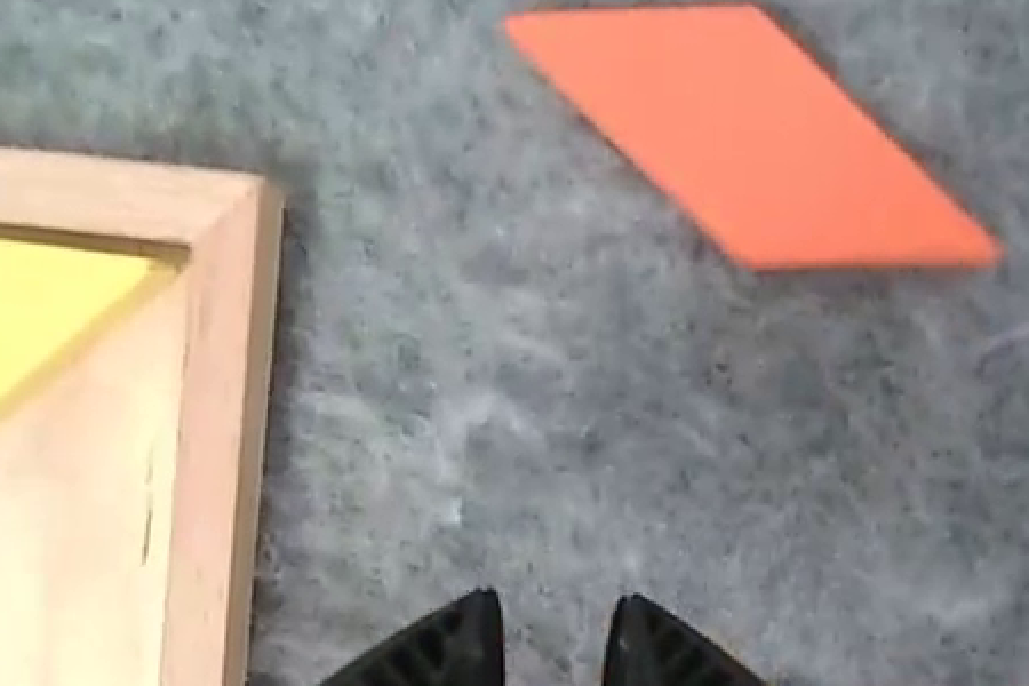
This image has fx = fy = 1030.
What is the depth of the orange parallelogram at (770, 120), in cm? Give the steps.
Actual size ~ 2.6 cm
Opposite edges: (684, 209), (823, 66)
Size in pixels = sqrt((823 - 684)**2 + (209 - 66)**2) = 199 px
Depth = focal length * actual size / size in pixels = 1030 * 2.6 / 199 = 13.5 cm
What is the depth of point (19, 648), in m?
0.163
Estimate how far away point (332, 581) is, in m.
0.159
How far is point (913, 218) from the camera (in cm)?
14.1
